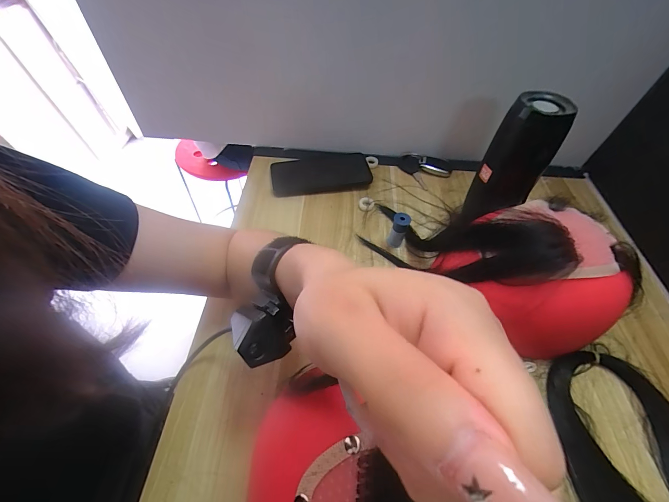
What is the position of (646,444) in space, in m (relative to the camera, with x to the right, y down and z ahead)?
(0.305, 0.189, 0.295)

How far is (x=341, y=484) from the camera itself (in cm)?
16.9

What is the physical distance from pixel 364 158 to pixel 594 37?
1.034 ft

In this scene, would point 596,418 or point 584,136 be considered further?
point 584,136

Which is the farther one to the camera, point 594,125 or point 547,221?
point 594,125

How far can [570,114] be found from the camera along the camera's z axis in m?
0.315

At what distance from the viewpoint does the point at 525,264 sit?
28.3 centimetres

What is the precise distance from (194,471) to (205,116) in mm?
495

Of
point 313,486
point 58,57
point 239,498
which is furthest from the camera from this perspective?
point 58,57

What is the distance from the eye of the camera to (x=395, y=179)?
51.4 cm

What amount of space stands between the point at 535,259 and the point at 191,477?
366mm

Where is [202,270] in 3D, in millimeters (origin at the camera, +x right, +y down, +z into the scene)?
(-127, 18, 290)

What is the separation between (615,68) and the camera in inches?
15.71

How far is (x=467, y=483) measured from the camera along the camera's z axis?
2.36 inches

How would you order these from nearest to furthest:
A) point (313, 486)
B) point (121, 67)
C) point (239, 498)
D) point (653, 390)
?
point (313, 486) → point (239, 498) → point (653, 390) → point (121, 67)

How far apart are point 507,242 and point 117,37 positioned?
56.6cm

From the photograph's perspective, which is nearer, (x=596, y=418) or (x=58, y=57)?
(x=596, y=418)

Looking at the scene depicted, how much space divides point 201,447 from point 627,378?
0.446 meters

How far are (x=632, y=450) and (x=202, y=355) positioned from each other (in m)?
0.438

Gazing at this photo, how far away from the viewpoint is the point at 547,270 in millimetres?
274

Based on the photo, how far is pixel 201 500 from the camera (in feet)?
0.834

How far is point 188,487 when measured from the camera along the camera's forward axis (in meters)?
0.259

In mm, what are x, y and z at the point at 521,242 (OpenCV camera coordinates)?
(179, -8, 288)
